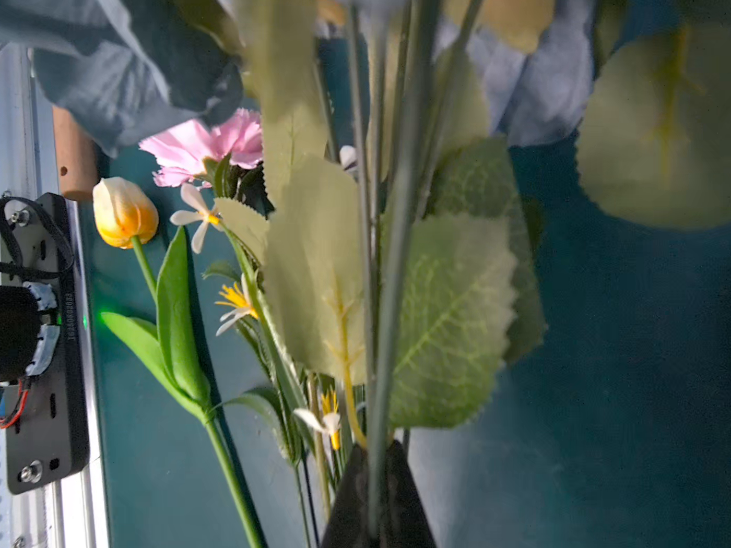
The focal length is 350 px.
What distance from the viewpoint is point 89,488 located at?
0.233 metres

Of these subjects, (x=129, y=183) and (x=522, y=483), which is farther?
(x=129, y=183)

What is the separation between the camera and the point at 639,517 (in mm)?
131

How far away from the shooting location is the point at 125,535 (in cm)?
21.7

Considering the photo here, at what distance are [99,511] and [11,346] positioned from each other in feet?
0.372

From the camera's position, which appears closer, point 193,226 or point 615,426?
point 615,426

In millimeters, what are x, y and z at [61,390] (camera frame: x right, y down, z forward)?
(-204, 73, 238)

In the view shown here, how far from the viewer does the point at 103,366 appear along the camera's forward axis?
24.4cm

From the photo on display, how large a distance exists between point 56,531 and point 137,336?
0.457 ft

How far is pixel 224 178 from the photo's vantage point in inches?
6.80

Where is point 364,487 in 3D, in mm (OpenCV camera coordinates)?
(0, 45, 81)

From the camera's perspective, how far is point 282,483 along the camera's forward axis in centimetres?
18.3

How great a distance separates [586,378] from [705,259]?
0.200 feet

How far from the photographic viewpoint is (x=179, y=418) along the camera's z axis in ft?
0.703

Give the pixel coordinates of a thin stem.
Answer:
(388, 325)

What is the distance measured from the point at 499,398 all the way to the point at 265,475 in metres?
0.126

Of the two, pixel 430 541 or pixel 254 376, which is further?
pixel 254 376

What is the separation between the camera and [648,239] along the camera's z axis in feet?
0.458
